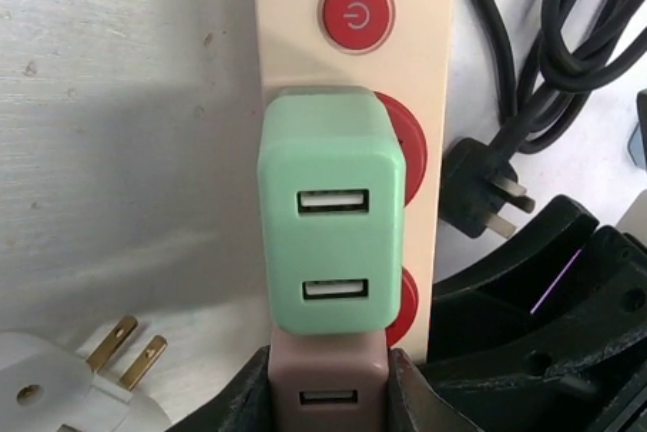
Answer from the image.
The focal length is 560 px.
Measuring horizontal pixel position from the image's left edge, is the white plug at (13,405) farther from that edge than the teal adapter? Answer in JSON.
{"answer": "no"}
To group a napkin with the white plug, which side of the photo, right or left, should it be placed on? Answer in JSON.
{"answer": "left"}
